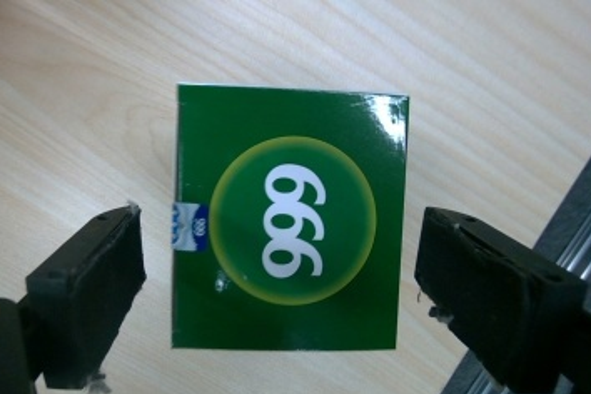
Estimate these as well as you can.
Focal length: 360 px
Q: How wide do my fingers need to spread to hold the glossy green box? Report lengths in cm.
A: 7.4 cm
